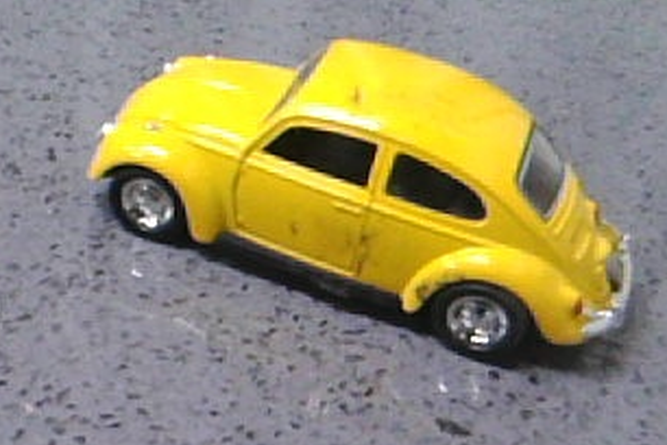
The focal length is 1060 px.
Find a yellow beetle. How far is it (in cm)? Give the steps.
Position in the image: (376, 166)
Opposite edges: (135, 91), (630, 272)
Apparent size = √((630 - 135)² + (272 - 91)²) = 527 px
Real size ≈ 10.6 cm
Distance = focal length × real size / apparent size = 1060 × 10.6 / 527 = 21.3 cm
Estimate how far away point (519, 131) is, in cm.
20.0
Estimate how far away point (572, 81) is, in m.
0.306
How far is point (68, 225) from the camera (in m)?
0.220
